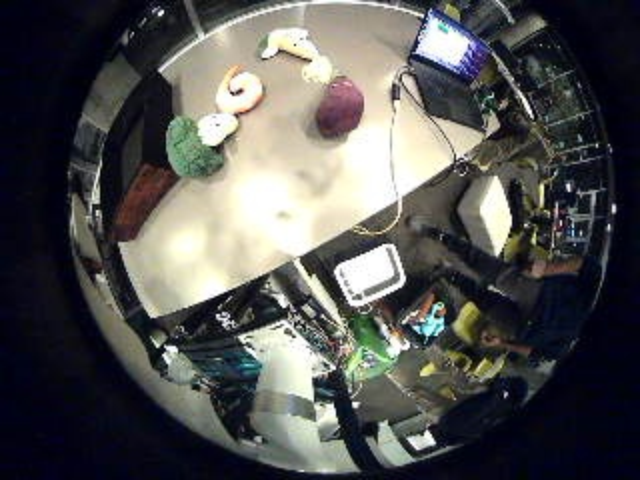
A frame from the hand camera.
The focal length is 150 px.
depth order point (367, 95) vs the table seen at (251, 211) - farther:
point (367, 95)
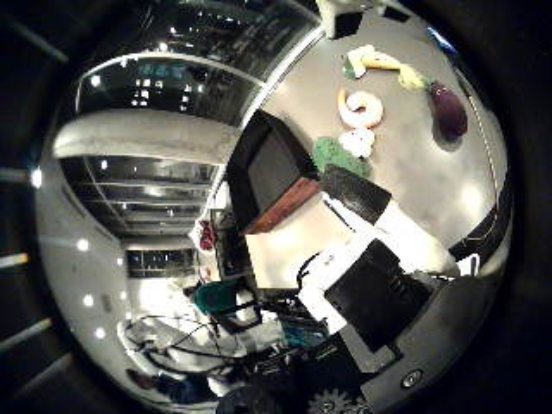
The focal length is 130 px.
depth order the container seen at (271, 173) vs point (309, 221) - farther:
the container seen at (271, 173)
